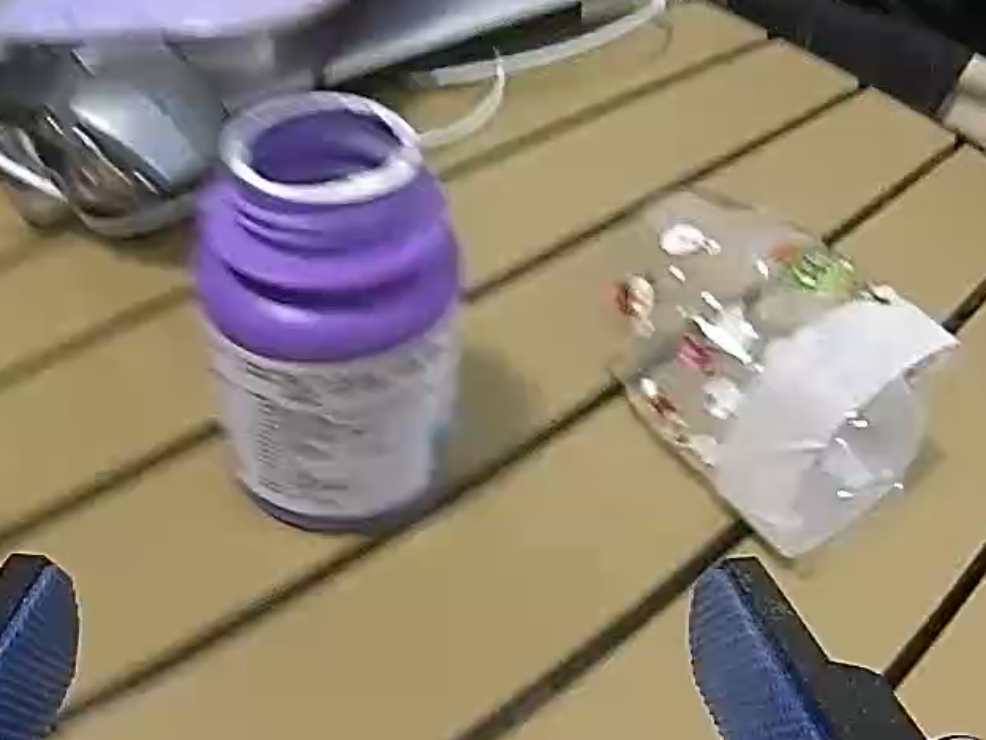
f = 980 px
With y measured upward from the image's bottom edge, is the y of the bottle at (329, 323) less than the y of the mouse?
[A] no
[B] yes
[B] yes
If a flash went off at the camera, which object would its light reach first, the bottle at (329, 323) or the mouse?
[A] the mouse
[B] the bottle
[B] the bottle
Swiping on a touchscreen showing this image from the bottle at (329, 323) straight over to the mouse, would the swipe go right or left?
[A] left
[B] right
[A] left
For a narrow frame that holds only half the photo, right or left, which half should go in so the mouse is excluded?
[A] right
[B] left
[A] right
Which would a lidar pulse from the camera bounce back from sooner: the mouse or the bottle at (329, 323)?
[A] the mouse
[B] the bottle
[B] the bottle
